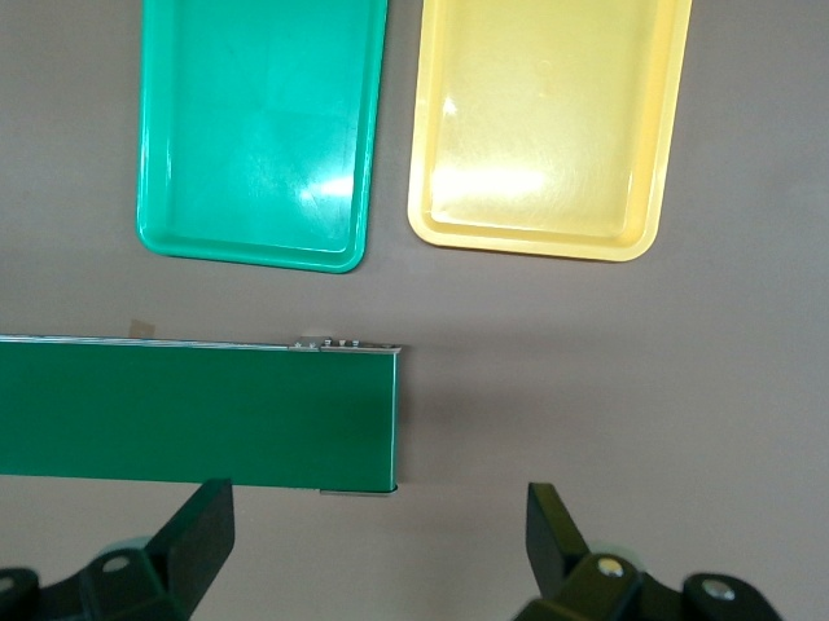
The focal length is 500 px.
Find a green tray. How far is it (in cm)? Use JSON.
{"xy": [261, 89], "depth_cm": 54.5}
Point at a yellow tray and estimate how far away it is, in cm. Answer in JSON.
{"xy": [548, 97], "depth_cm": 53.6}
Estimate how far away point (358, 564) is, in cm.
61.5
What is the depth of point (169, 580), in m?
0.113
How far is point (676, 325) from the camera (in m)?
0.564
